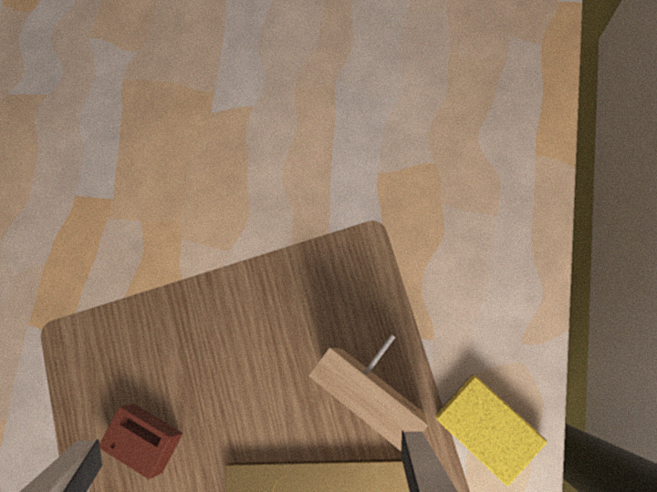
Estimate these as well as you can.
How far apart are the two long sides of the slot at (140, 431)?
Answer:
1.1 centimetres
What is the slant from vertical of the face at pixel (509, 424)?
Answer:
90 deg
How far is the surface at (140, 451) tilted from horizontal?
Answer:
0 deg
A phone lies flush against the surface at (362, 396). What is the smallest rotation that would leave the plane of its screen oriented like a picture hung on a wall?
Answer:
90 deg
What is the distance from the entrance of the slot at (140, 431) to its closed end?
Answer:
1.5 centimetres
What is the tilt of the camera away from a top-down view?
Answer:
14 deg
